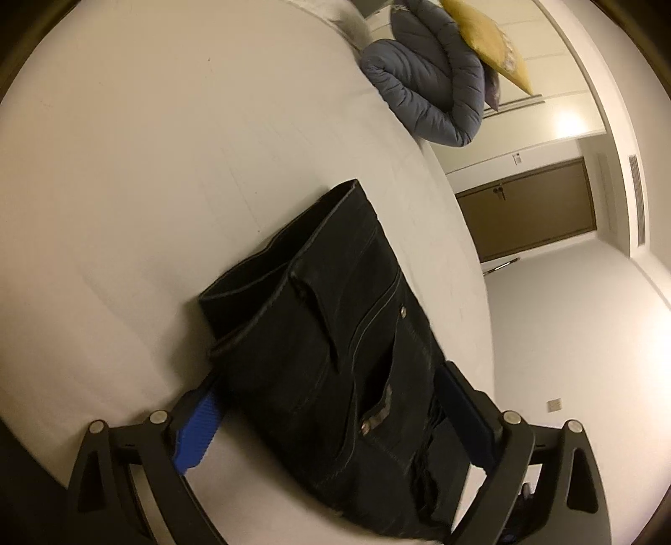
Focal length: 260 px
(1) Find the distance between the surface at x=484, y=367 and the camera.
Solution: I'd estimate 0.665 metres.
(2) I want to know how far the surface at x=527, y=227 is from the surface at x=456, y=261.
Solution: The distance is about 2.884 metres.
(3) How far away from the viewer does the surface at x=133, y=393 sit?
Solution: Around 0.070 metres.
(4) Compute the depth of the surface at x=171, y=342 in camera coordinates.
Solution: Maybe 0.090 metres.
